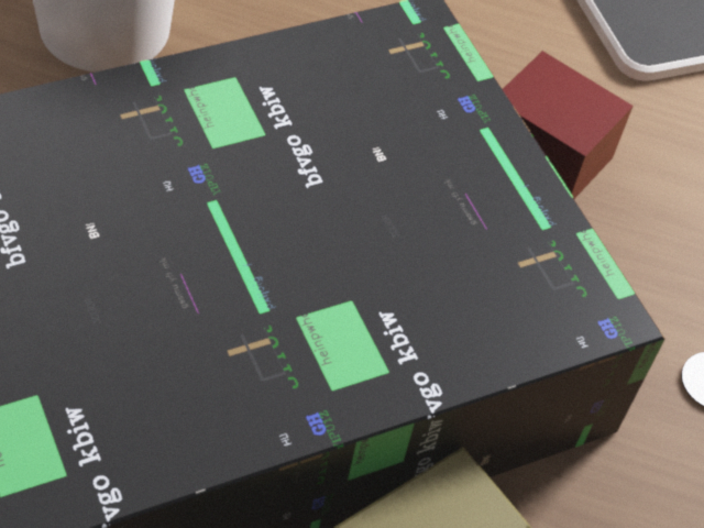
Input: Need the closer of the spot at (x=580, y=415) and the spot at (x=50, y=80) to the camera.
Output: the spot at (x=580, y=415)
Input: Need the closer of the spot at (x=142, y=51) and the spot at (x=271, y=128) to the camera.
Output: the spot at (x=271, y=128)
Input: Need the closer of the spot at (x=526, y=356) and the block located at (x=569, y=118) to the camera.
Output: the spot at (x=526, y=356)
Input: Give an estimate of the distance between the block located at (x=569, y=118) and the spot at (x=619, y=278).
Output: 97 mm
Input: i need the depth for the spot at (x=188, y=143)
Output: 461 mm
